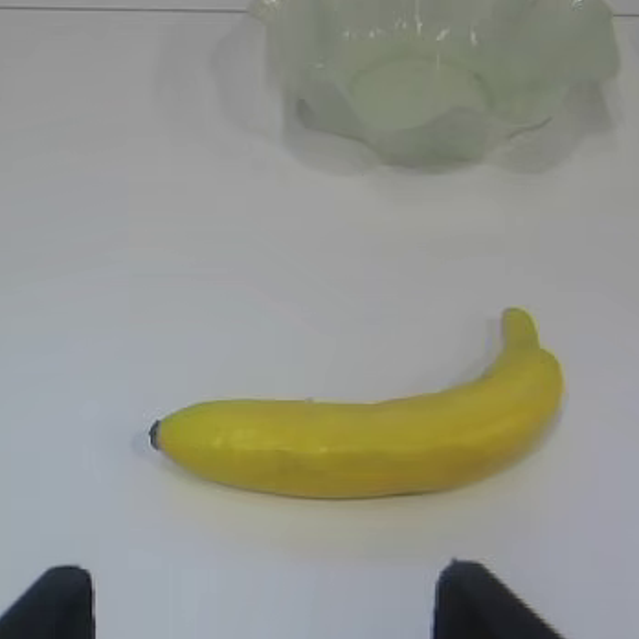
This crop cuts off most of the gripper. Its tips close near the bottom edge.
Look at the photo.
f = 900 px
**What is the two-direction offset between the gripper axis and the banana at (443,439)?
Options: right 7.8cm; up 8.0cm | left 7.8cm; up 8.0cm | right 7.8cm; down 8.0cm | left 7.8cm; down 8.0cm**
right 7.8cm; down 8.0cm

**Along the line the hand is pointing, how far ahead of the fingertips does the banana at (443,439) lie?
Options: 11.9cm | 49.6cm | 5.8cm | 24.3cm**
24.3cm

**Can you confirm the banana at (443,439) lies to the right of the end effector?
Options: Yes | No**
Yes

